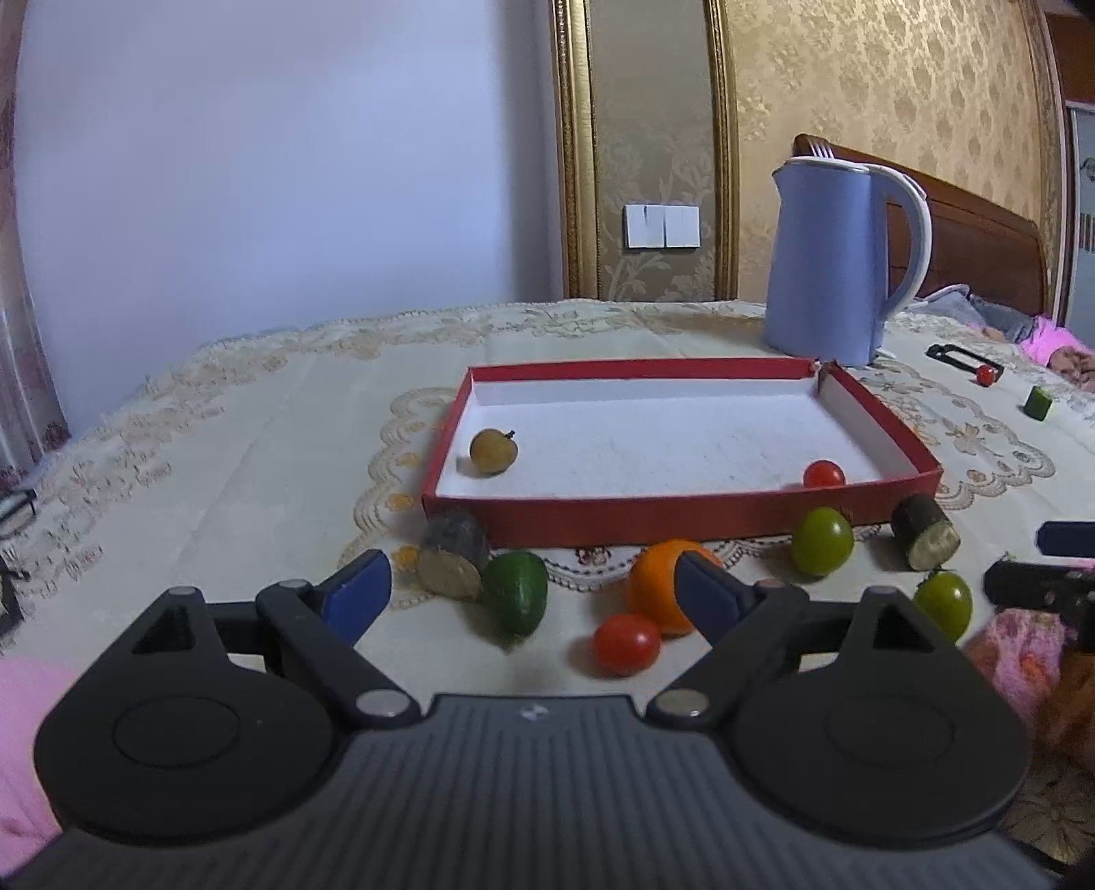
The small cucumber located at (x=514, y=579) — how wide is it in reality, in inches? approximately 1.1 in
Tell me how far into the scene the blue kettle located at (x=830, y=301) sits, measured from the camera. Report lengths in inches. approximately 18.3 in
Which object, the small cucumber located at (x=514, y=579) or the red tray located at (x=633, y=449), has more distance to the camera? the red tray
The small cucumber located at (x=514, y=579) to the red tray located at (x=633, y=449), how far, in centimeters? approximately 16.2 cm
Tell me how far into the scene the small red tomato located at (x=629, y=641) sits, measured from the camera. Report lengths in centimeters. approximately 18.1 cm
